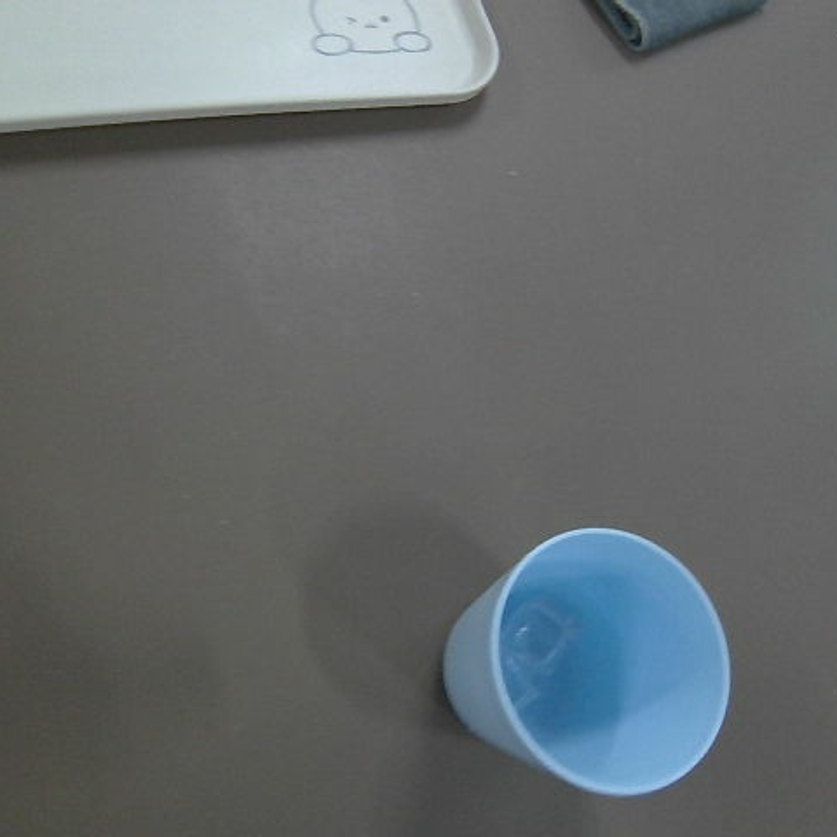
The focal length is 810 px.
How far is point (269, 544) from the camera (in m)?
0.299
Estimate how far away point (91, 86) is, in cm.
33.6
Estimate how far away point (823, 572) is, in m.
0.370
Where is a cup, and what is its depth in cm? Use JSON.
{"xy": [588, 663], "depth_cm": 29.9}
